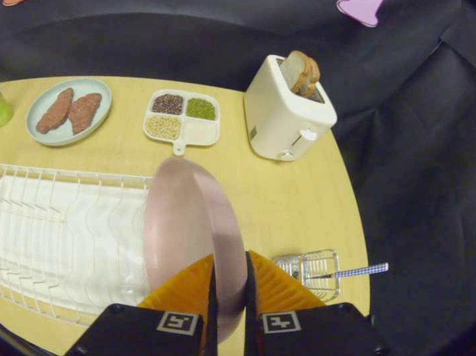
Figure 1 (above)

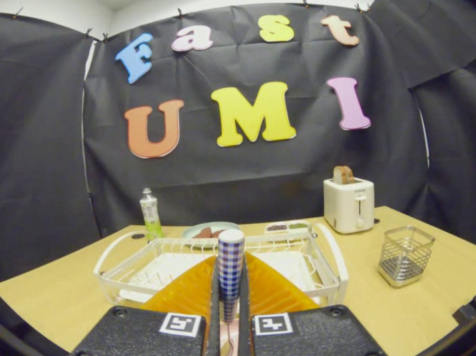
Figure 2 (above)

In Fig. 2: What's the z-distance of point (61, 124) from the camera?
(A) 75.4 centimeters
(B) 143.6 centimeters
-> A
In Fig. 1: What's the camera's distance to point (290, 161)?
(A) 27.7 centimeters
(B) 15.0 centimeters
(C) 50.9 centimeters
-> C
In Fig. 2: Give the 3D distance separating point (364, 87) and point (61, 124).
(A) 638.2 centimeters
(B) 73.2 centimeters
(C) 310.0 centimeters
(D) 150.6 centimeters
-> D
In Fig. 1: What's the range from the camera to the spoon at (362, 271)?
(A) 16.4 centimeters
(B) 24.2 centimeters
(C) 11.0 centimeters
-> B
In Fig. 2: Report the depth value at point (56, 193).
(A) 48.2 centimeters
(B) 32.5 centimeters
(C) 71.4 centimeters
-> C
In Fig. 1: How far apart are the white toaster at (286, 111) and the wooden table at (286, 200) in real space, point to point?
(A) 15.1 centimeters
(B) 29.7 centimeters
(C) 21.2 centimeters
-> C
